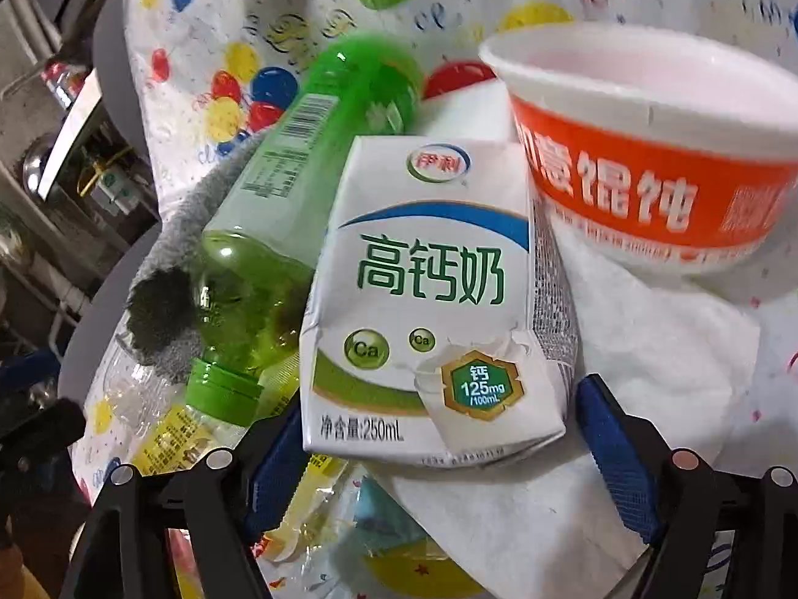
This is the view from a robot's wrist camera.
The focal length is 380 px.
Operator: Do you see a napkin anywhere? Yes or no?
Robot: Yes.
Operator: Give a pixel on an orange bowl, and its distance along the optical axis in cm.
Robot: (659, 159), 8.4 cm
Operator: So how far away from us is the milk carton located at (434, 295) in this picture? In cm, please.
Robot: Around 10.5 cm.
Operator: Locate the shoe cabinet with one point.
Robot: I can't find the shoe cabinet in this picture.
